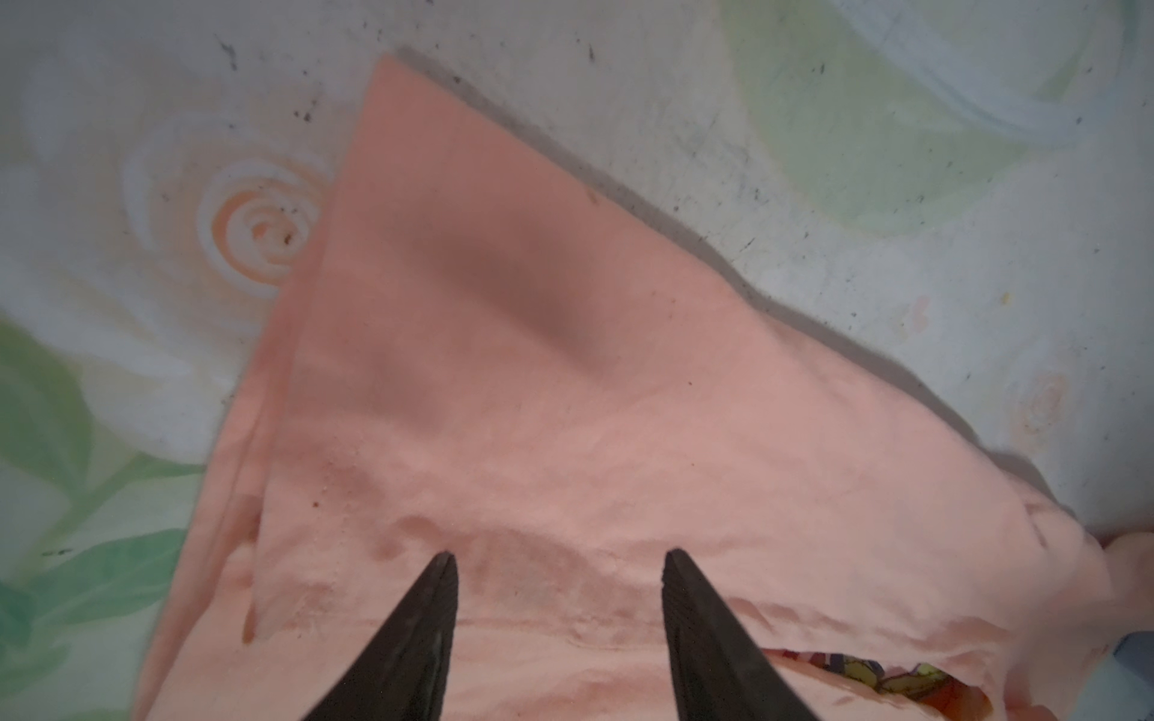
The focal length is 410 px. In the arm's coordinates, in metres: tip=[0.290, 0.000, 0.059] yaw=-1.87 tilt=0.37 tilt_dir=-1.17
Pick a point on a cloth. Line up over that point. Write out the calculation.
Cloth: at (514, 392)
Spot straight below the gripper: (518, 474)
Offset right in the image ≈ 0.000 m
Offset up in the image ≈ 0.027 m
Image right, in the arm's axes = (cos(yaw), sin(yaw)) = (cos(-1.87), sin(-1.87)) = (-0.295, -0.956)
Image up, in the arm's axes = (-sin(yaw), cos(yaw)) = (0.956, -0.295)
Move = offset right · image right + offset up · image up = 0.000 · (-0.295, -0.956) + 0.027 · (0.956, -0.295) = (0.026, -0.008) m
New position = tip + move = (0.290, 0.000) + (0.026, -0.008) = (0.316, -0.008) m
Length of the move = √(0.026² + (-0.008)²) = 0.027 m
Lined up to begin with (within 0.02 m)? 0.027 ≥ 0.02, so no
